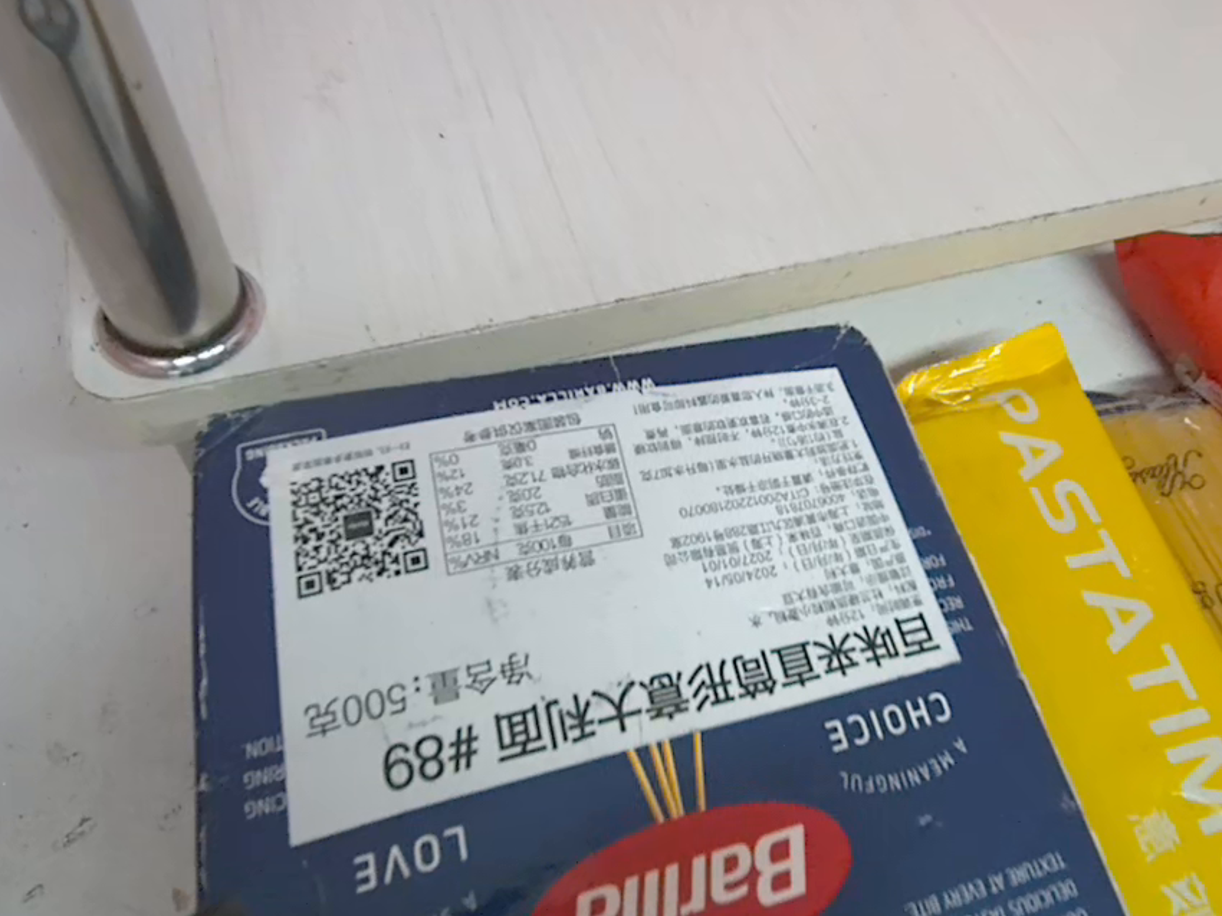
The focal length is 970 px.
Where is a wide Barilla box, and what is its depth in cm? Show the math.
Location: (643, 840)
Opposite edges: (200, 838), (1075, 808)
Span in the image = √((1075 - 200)² + (838 - 808)²) = 876 px
Real span ≈ 14.2 cm
Distance from the camera = focal length × real span / span in the image = 970 × 14.2 / 876 = 15.7 cm
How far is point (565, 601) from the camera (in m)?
0.170
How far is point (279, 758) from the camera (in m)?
0.151
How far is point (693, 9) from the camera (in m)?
0.295
